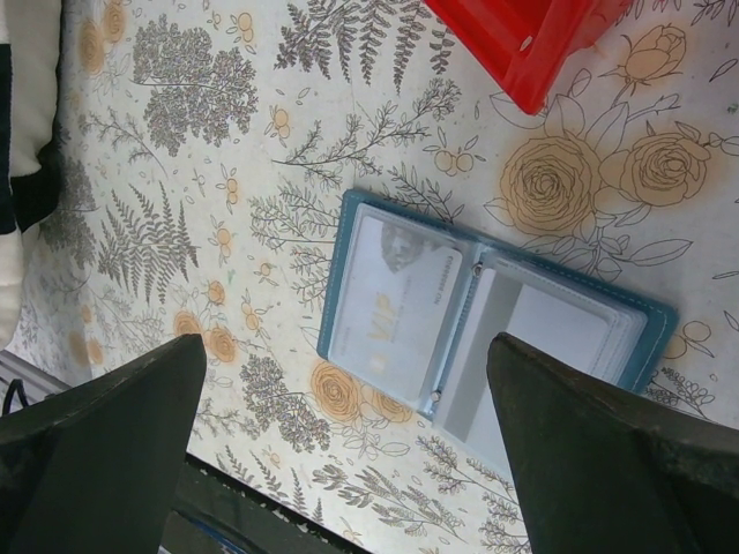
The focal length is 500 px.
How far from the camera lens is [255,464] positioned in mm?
371

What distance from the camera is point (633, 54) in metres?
0.18

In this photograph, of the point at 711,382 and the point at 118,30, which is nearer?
the point at 711,382

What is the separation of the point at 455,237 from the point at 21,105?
36.5cm

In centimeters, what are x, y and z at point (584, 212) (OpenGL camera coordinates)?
(8.5, 2.5, -20.3)

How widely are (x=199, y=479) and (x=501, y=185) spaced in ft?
1.19

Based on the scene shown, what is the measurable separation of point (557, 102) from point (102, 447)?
0.19 m

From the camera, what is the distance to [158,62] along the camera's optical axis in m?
0.34

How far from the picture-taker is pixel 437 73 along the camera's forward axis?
0.23 m

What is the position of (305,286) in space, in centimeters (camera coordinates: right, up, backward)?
(-3.9, -0.6, -30.1)

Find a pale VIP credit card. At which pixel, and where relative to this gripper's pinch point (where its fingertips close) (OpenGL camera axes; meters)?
(389,306), offset (0.018, 0.005, -0.103)

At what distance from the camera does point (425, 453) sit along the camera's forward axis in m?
0.28

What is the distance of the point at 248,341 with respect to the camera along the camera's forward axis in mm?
343

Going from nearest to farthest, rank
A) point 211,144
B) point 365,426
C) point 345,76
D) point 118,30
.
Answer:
1. point 345,76
2. point 365,426
3. point 211,144
4. point 118,30

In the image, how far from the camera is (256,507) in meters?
0.38

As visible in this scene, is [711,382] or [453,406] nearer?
[711,382]

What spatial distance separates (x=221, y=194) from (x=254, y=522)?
0.26 m

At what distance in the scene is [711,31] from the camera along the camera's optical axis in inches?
6.65
